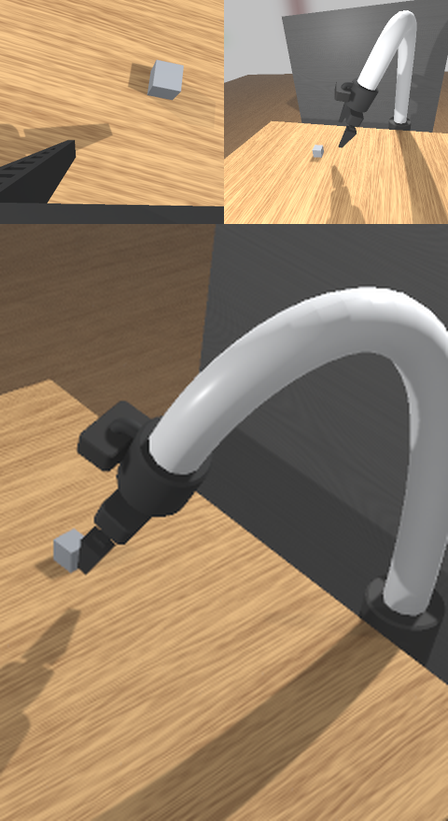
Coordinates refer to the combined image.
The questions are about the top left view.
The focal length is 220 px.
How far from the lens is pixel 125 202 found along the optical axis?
0.22 m

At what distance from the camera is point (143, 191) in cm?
22.3

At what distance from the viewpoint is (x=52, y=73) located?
251mm

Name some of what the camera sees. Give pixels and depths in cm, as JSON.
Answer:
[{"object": "cube", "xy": [165, 80], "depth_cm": 22.2}]

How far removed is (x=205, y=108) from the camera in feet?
0.81

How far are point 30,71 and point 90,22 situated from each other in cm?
9.1

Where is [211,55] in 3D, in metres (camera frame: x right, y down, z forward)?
(0.125, -0.071, 0.265)

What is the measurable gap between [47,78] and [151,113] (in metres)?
0.12

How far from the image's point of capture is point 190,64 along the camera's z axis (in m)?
0.26

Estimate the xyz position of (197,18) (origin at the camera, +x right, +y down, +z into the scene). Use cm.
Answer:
(11.2, -12.2, 27.8)

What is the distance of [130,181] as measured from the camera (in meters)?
0.23

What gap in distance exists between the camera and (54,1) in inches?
10.82

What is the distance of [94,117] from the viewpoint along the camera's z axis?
0.24 meters

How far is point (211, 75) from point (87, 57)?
150 mm
